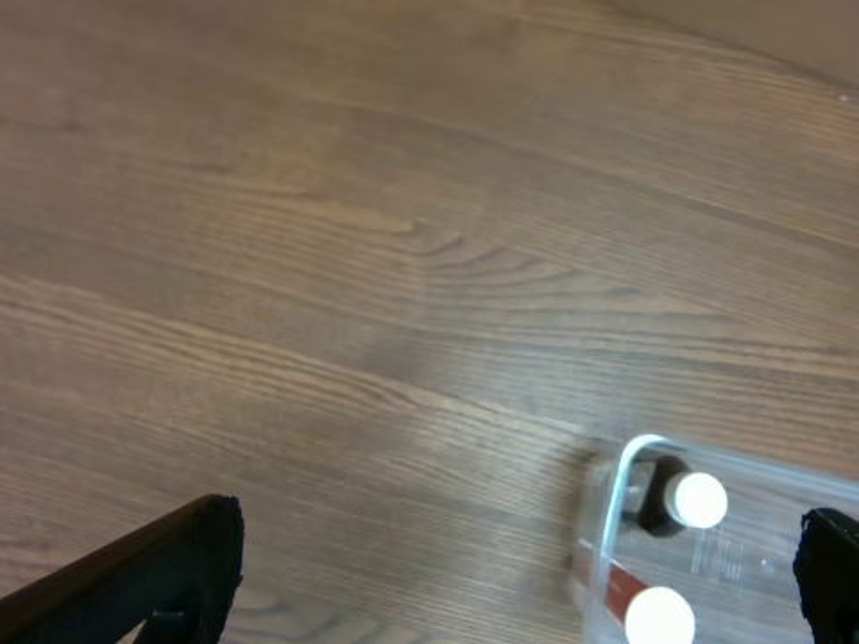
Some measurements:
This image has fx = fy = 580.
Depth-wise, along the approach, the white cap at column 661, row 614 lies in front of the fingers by 4.6 inches.
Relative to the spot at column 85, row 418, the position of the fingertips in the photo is lower.
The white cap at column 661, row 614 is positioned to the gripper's right.
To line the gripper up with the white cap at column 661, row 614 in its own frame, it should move 2.7 inches right and 6.9 inches down.
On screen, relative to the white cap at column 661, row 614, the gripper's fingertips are higher.
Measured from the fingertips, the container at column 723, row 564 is 15.7 inches away.
